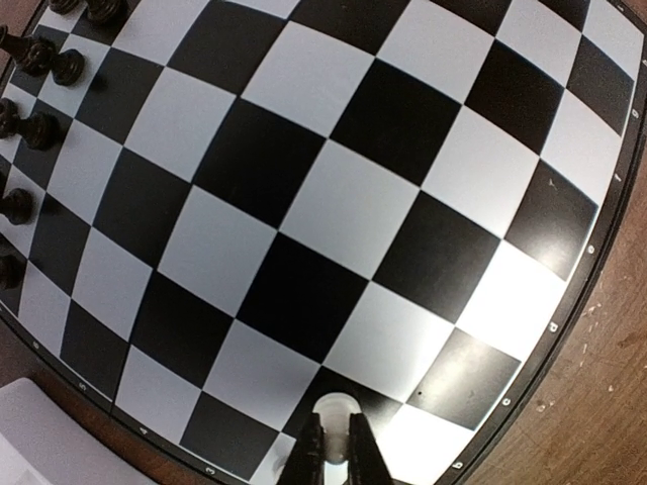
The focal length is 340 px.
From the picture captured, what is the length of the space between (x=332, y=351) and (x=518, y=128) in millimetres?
95

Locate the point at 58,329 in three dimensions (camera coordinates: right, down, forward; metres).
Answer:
(-0.115, 0.032, 0.109)

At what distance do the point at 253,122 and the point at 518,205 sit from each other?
88 millimetres

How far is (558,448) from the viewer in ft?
0.41

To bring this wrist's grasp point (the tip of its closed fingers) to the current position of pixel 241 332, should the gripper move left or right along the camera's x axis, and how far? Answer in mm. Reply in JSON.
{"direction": "left", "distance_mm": 31}

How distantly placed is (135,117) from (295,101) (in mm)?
57

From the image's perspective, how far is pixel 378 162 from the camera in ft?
0.32

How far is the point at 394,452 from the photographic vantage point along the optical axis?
10.8 centimetres

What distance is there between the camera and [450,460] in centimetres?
10.8

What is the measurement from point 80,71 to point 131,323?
10.3cm

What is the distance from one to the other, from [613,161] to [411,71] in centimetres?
8.4

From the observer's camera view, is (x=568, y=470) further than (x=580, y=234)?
Yes

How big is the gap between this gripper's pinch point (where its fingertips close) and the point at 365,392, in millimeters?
17

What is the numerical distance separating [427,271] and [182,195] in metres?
0.08

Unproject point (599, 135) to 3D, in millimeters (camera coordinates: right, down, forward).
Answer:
(99, -43, 95)

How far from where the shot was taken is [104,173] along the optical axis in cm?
10.1

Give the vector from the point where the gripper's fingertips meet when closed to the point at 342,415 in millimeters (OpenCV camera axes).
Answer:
(2, -4, 1)

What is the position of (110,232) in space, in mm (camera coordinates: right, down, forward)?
(-79, -7, 103)

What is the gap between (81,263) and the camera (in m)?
0.10

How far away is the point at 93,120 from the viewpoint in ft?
0.33

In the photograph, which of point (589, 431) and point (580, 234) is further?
point (589, 431)

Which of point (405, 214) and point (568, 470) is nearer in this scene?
point (405, 214)

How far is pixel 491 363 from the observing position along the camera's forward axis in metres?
0.10

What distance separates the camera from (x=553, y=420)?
0.404 feet

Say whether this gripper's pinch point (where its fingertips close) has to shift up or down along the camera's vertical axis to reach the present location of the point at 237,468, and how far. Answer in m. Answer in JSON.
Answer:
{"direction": "down", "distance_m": 0.031}
